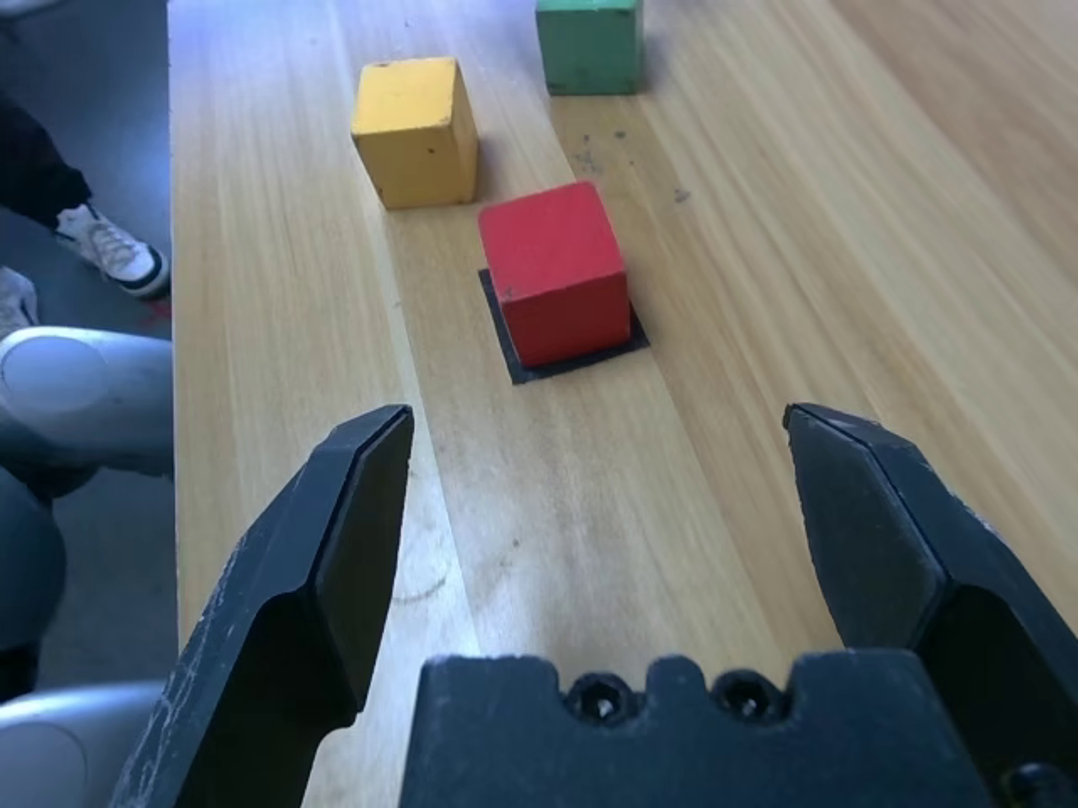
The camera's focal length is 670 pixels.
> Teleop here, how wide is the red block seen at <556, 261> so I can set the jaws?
Looks like 40 millimeters.
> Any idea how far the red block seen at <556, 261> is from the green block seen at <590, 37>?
My estimate is 131 millimeters.
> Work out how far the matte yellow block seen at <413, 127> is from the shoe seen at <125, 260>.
They're about 1363 millimeters apart.
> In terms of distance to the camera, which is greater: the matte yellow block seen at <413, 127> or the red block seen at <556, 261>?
The matte yellow block is the more distant one.
